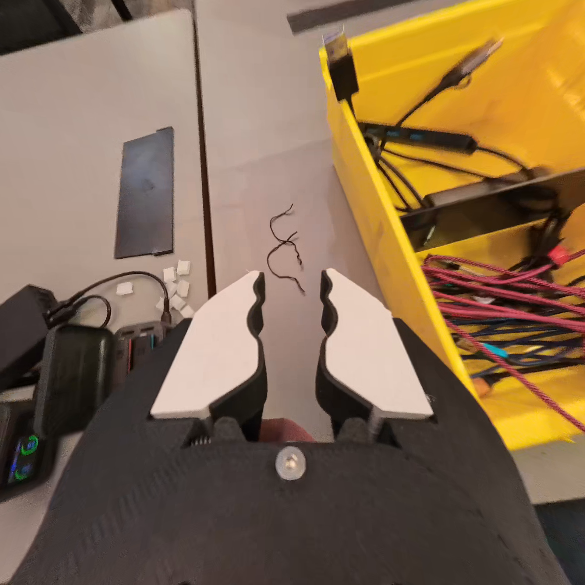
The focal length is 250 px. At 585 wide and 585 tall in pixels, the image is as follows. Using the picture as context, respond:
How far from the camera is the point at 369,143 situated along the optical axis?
0.210 m

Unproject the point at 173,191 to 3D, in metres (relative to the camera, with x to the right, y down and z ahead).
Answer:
(-0.151, -0.127, 0.310)

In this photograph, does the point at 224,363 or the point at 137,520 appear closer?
the point at 137,520

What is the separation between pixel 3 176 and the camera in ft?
1.158

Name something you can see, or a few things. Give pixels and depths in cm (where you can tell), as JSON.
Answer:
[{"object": "yellow bin", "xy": [373, 196], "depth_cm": 16.0}, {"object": "black USB plug", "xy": [342, 69], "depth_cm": 15.1}, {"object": "black flat plate", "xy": [145, 193], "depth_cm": 31.4}, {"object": "black USB hub", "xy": [424, 139], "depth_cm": 18.8}, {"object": "black twist tie", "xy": [285, 242]}, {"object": "black divider", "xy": [494, 202], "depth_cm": 17.5}]

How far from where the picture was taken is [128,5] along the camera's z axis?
170.3cm

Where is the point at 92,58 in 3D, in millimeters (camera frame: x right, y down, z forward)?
(-336, -393, 412)

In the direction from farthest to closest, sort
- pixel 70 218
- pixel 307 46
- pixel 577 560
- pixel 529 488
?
pixel 307 46, pixel 70 218, pixel 577 560, pixel 529 488

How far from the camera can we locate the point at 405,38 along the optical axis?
188mm

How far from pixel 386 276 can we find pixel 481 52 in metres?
0.200

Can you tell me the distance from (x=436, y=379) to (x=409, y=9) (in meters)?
0.516

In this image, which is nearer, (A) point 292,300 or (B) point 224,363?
(B) point 224,363

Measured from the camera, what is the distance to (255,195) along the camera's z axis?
281 millimetres

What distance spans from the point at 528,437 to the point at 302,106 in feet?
1.266

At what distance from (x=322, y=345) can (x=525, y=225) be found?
10.50 inches

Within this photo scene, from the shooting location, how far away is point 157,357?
7.7 cm

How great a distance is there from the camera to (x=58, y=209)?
0.323 meters

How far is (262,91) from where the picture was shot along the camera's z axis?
1.085 ft
